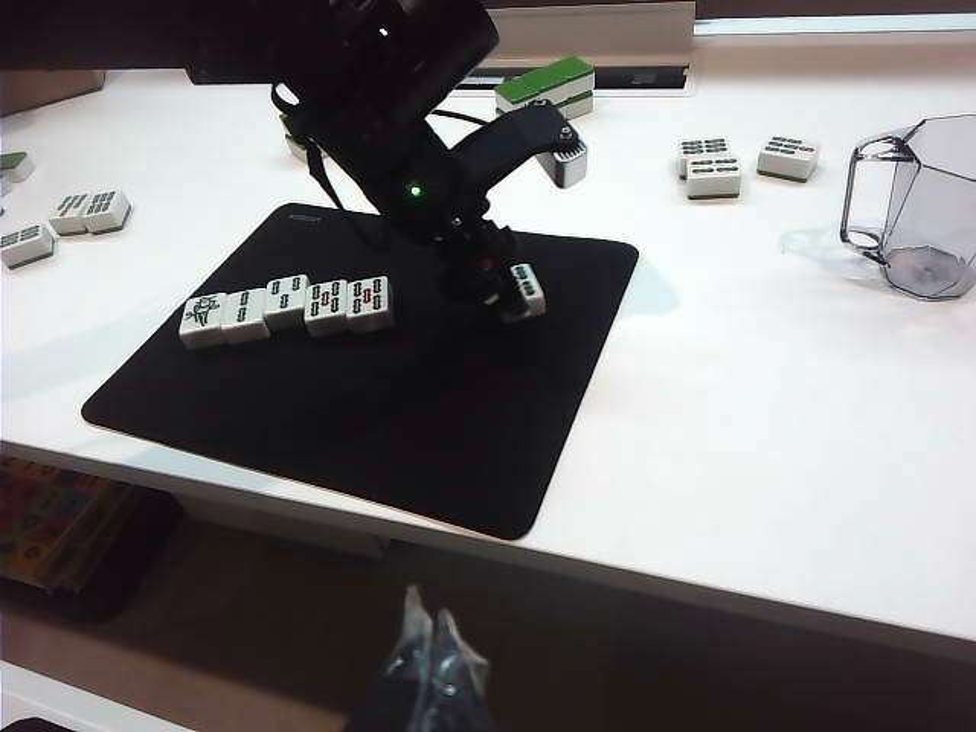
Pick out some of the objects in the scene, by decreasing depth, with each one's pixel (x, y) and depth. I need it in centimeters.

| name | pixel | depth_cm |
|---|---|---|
| green mahjong tile | [8, 162] | 82.7 |
| black mat | [453, 414] | 47.6 |
| clear plastic pitcher | [926, 246] | 46.8 |

